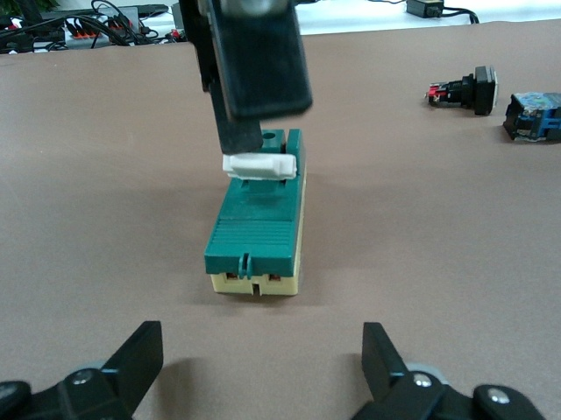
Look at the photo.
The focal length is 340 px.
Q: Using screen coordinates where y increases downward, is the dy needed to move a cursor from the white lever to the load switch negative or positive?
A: Positive
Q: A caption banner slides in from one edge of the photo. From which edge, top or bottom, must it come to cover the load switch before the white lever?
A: Bottom
